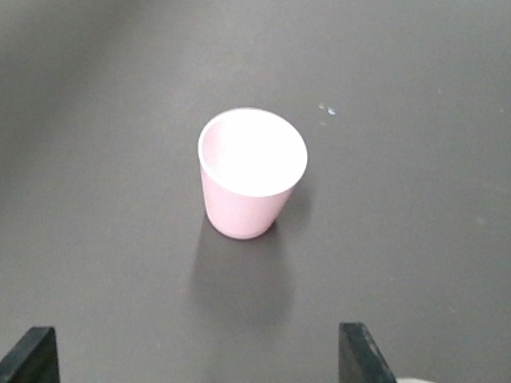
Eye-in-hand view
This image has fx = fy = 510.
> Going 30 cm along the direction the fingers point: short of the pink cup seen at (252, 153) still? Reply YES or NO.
NO
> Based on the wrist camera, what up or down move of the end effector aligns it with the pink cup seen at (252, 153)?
up by 5.4 cm
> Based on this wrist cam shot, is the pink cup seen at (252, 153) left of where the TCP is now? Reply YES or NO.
NO
